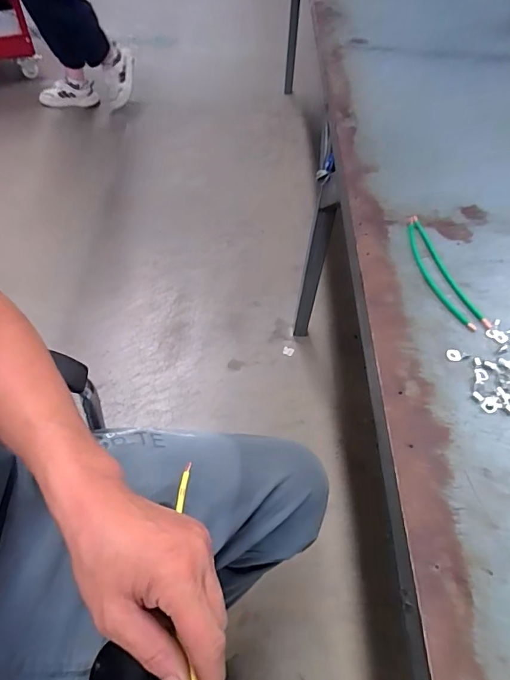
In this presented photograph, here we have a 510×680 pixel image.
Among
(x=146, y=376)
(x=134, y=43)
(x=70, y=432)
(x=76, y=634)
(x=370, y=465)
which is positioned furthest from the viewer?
(x=134, y=43)

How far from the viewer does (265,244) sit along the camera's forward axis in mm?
1570

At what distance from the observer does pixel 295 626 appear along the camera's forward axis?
2.811 ft

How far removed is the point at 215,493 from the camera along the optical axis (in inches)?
20.07

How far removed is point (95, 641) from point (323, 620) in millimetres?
589

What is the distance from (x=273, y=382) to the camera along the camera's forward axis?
1176mm

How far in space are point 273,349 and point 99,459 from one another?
36.44 inches

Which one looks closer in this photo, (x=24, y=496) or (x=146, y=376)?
(x=24, y=496)

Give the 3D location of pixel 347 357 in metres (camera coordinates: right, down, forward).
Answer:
(0.255, 0.047, 1.205)

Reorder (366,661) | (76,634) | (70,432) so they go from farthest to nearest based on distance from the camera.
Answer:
(366,661)
(76,634)
(70,432)

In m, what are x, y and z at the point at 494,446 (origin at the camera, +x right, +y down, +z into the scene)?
(0.235, 0.104, 0.426)

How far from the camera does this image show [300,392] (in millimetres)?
1158

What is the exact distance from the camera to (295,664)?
82.2 cm

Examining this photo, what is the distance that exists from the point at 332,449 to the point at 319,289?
405 mm

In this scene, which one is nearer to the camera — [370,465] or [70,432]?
[70,432]

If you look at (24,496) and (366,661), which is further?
(366,661)

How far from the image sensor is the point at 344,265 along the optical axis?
1.030 meters

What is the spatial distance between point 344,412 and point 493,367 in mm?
660

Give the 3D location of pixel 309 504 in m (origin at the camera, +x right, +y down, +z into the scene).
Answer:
(0.070, 0.209, 0.555)

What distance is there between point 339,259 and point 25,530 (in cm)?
82.3

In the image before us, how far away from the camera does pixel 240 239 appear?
4.863 ft

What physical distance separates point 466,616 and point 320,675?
62.6cm

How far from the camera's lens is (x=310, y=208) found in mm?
1555
